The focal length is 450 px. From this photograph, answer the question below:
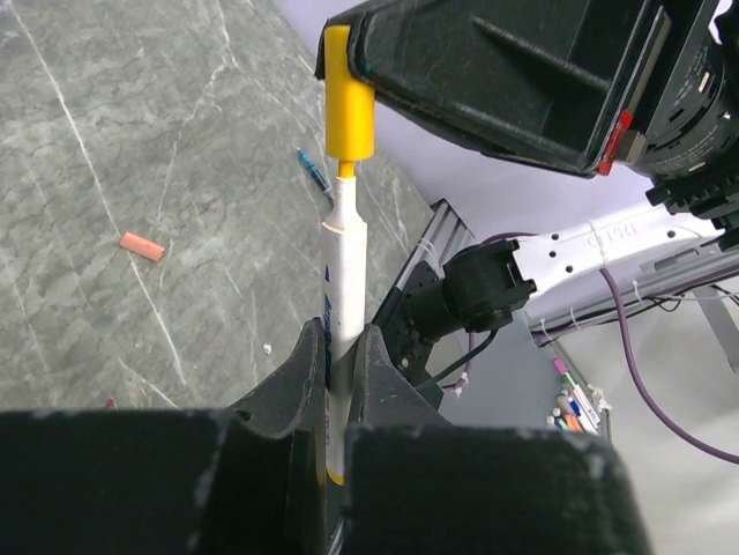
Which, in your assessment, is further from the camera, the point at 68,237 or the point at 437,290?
the point at 437,290

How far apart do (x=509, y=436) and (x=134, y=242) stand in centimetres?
36.2

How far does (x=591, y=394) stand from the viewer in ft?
2.98

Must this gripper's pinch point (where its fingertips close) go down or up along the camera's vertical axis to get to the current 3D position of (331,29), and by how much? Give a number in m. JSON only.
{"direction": "up", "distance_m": 0.075}

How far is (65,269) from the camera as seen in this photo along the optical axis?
0.990ft

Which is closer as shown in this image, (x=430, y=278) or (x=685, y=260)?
(x=430, y=278)

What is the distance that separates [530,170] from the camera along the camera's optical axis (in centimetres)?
70.2

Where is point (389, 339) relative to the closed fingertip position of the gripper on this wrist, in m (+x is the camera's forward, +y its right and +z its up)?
(0.355, 0.030, -0.048)

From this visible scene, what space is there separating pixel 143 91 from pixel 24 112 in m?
0.11

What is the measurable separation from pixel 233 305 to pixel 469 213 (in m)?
0.51

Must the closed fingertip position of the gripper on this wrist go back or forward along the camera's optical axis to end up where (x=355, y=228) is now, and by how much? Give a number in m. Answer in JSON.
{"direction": "back", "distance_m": 0.031}

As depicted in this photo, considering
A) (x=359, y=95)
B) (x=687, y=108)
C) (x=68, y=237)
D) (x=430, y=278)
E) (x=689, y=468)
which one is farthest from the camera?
(x=689, y=468)

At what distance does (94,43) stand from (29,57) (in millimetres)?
64

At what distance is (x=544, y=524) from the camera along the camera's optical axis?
0.098 feet

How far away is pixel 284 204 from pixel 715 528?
129.6 centimetres

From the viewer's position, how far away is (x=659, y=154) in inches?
7.80

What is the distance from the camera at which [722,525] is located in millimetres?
1071

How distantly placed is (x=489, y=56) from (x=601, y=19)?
4.1 centimetres

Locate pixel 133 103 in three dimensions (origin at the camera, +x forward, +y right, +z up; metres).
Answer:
(0.399, -0.209, 0.158)

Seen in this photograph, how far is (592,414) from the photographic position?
33.14 inches

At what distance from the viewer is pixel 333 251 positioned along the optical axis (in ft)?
0.39

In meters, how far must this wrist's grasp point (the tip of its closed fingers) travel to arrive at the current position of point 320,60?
0.08

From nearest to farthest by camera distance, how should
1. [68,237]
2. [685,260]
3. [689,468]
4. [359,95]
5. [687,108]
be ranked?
[359,95] → [687,108] → [68,237] → [685,260] → [689,468]

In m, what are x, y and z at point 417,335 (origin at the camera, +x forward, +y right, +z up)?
(0.535, 0.058, -0.065)

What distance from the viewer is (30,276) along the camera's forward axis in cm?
28.6

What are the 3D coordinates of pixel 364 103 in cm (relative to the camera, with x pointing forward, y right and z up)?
(10.8, -0.1, 4.2)

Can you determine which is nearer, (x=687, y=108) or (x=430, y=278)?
(x=687, y=108)
